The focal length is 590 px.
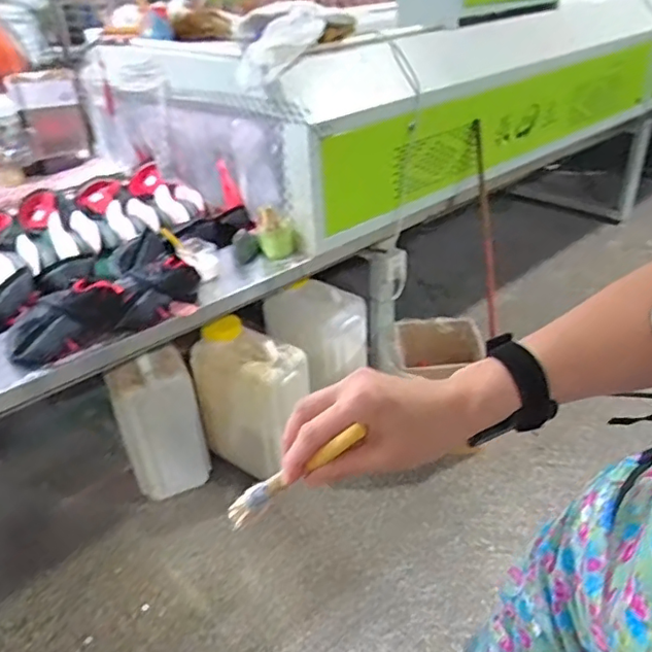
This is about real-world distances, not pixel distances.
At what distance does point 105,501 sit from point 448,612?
1.063m

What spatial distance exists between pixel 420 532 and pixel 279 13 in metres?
1.355

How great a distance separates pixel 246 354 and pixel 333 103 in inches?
27.65

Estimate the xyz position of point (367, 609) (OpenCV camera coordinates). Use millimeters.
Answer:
(101, 697, 1440)

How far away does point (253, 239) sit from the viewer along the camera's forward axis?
160.1 centimetres

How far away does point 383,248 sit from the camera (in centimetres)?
189.7

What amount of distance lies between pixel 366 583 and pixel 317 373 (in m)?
0.708

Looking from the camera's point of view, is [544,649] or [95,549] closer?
[544,649]

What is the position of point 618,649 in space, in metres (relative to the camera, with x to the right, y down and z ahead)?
(0.144, 0.159, 0.289)

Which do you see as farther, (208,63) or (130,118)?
(130,118)

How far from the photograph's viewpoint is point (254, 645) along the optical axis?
1.383 m

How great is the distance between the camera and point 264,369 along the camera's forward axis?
159.6 centimetres

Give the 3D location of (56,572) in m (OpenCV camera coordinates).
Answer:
(-0.726, 0.662, 1.566)

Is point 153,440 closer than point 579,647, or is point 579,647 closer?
point 579,647

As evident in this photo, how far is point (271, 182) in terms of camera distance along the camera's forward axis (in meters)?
1.581

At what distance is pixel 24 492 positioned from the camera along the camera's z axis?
182.3 cm

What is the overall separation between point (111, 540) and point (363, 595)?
73.1 centimetres

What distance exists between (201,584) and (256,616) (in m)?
0.205

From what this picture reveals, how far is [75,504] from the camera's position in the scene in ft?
5.917

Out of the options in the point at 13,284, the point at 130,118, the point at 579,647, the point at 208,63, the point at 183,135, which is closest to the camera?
the point at 579,647

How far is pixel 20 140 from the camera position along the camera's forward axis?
206.7cm

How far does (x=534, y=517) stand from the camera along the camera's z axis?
1.681 m

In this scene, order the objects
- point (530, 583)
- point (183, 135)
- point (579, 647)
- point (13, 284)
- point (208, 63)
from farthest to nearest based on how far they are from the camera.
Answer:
point (183, 135), point (208, 63), point (13, 284), point (530, 583), point (579, 647)
